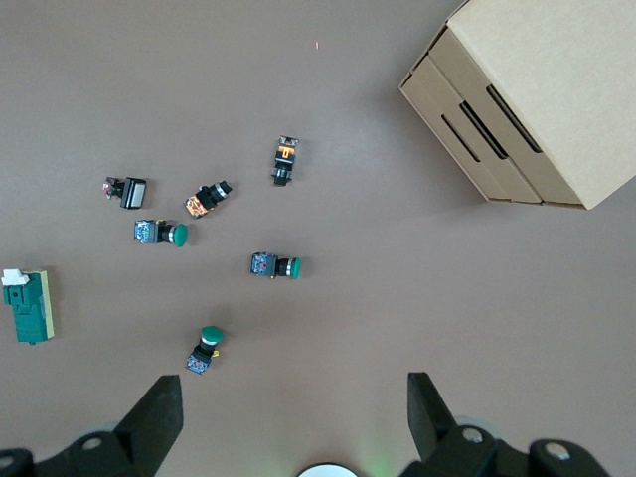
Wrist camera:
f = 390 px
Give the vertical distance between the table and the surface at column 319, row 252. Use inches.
0.0
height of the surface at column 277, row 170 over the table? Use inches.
1.1
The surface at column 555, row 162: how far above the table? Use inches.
9.9
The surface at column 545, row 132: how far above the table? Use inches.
10.0
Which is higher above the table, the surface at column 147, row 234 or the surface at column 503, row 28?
surface at column 503, row 28
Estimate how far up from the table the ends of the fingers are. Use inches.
19.6
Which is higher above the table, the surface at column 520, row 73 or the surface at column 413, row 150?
surface at column 520, row 73
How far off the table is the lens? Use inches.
25.6
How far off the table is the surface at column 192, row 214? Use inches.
0.9
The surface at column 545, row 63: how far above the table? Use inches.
10.0
